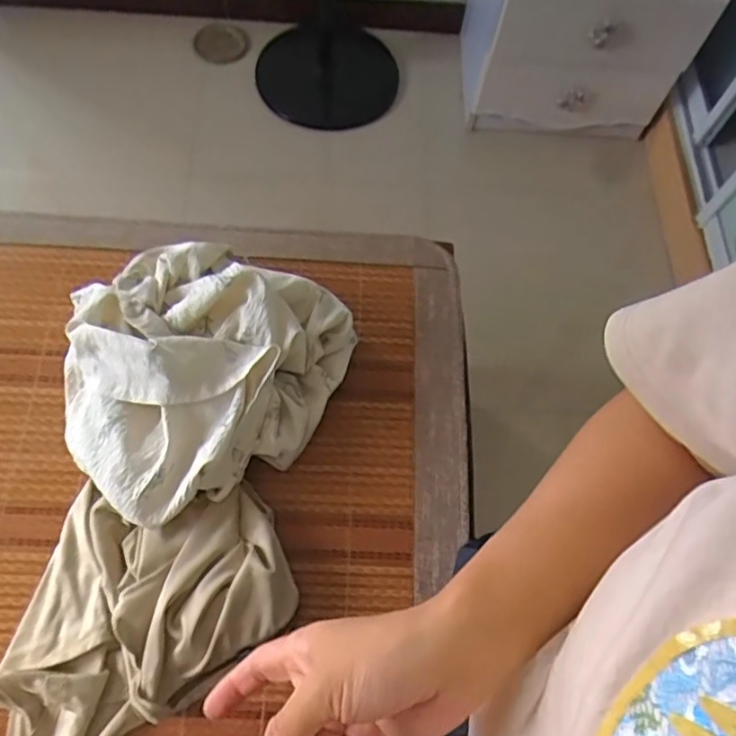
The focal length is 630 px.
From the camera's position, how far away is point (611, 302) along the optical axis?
227.9 centimetres

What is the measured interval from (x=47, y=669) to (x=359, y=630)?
0.524m

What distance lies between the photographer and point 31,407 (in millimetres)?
782

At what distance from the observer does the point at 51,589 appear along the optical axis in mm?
692

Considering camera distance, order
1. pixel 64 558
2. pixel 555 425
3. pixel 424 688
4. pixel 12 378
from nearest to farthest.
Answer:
pixel 424 688
pixel 64 558
pixel 12 378
pixel 555 425

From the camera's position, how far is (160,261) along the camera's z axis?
31.31 inches

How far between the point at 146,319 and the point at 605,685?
0.650m

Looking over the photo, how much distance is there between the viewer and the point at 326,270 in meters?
0.879

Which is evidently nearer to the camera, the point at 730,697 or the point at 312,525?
the point at 730,697

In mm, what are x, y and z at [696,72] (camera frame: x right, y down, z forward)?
(708, -636, 1380)

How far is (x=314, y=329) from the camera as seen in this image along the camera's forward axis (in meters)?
0.775

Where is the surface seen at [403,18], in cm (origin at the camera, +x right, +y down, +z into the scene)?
(8.4, -81.4, 149.0)

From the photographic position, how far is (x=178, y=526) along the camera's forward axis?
2.318ft

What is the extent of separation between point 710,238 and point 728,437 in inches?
47.68

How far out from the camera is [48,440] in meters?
0.770

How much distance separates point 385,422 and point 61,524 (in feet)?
1.301

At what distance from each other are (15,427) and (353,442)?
1.357 ft

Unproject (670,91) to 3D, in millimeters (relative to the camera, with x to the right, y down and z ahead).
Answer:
(672, -614, 1421)

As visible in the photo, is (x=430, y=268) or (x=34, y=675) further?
(x=430, y=268)

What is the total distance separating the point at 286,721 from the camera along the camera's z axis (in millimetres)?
273

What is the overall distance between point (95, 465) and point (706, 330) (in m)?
0.624

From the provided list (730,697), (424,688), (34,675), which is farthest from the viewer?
(34,675)

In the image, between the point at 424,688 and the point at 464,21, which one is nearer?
the point at 424,688
